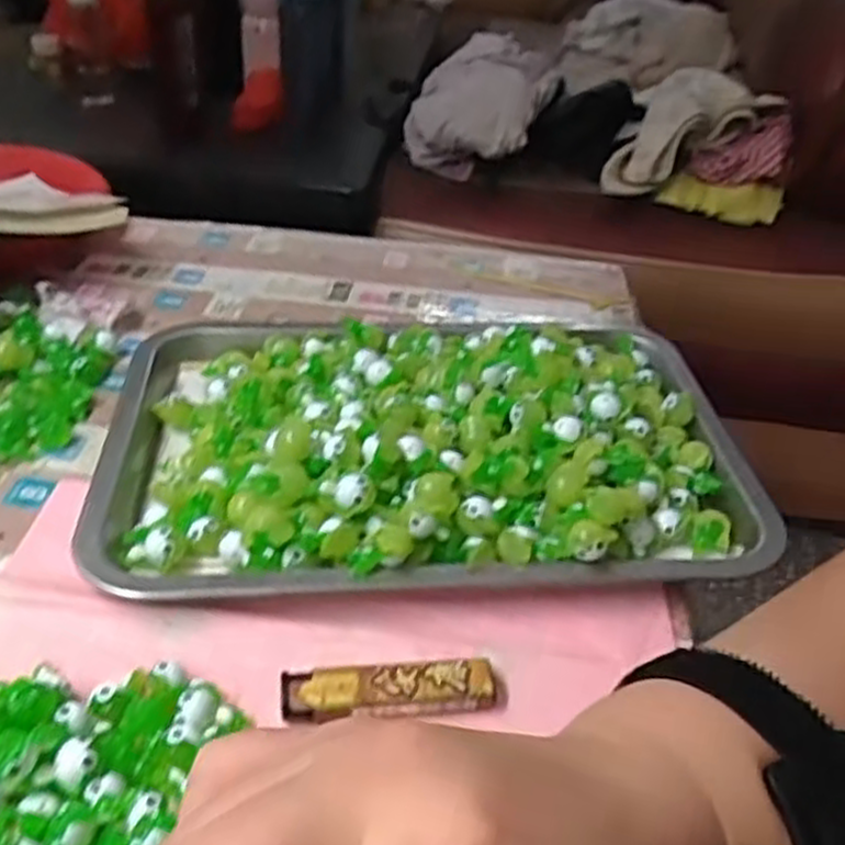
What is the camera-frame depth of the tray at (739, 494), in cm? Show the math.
Edges: (71, 534), (786, 534)
Actual size parallel to the image plane ≈ 36.3 cm
Apparent size = 786 - 71 = 715 px
Focal length ≈ 860 px
Distance = focal length · actual size / apparent size = 860 · 36.3 / 715 = 43.7 cm
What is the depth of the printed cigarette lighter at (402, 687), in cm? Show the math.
Edges: (280, 698), (498, 682)
Actual size parallel to the image plane ≈ 8.2 cm
Apparent size = √((498 - 280)² + (698 - 682)²) = 219 px
Distance = focal length · actual size / apparent size = 860 · 8.2 / 219 = 32.2 cm
